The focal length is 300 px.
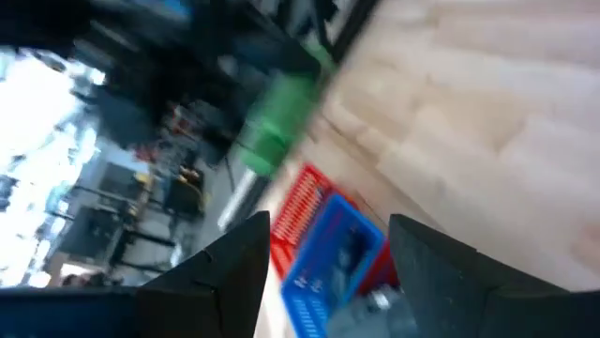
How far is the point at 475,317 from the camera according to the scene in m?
0.062

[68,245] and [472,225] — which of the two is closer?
[472,225]

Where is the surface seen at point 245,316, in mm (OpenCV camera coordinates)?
(-15, 37, 78)

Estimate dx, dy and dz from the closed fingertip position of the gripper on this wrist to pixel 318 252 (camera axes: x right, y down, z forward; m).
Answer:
(0.010, 0.083, 0.283)

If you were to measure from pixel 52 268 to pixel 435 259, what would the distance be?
13.476ft

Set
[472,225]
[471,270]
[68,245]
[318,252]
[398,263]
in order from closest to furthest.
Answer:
[471,270], [398,263], [472,225], [318,252], [68,245]

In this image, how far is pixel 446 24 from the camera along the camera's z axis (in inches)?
16.23

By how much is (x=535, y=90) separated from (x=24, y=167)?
4.114 metres

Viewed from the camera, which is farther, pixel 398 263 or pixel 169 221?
pixel 169 221

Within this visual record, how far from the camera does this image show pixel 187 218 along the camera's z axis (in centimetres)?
358.9

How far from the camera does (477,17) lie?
0.369 meters

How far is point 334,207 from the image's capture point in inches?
14.96

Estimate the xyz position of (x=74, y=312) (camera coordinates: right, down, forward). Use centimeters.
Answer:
(-2.7, 1.7, 3.6)

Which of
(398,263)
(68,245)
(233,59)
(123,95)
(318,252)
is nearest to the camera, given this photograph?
(398,263)

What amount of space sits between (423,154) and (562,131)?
0.443 feet

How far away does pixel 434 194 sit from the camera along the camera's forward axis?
327mm

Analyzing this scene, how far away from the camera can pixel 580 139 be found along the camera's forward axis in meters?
0.233

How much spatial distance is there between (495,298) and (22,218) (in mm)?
4222

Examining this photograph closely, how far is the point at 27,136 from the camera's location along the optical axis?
3.030m

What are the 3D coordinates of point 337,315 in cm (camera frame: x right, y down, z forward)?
(3.3, 13.2, 27.9)

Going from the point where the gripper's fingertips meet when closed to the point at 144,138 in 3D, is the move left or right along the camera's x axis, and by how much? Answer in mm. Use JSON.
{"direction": "left", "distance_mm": 110}

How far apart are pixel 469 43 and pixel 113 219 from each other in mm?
3759

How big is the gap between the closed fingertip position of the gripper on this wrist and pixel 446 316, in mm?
47

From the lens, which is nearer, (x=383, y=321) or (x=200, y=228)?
(x=383, y=321)

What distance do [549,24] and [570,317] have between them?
35.6cm

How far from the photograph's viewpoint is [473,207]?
0.284m

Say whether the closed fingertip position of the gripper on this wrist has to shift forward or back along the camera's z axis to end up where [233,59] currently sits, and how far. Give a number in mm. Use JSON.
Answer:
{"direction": "forward", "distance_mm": 91}
